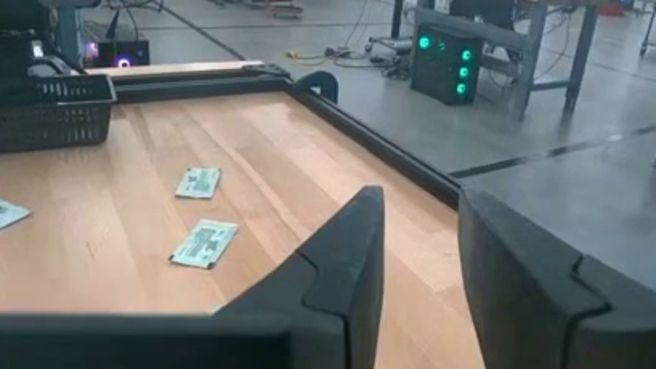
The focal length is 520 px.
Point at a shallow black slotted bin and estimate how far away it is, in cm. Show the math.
Location: (12, 116)
Edge pixels: (26, 79), (30, 150)
Size in the image = sqrt((30 - 26)^2 + (150 - 79)^2) = 71 px
True size ≈ 7.5 cm
Depth = focal length * true size / size in the image = 520 * 7.5 / 71 = 54.9 cm
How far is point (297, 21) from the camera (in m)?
4.547
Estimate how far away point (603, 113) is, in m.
3.619
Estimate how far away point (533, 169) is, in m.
2.688
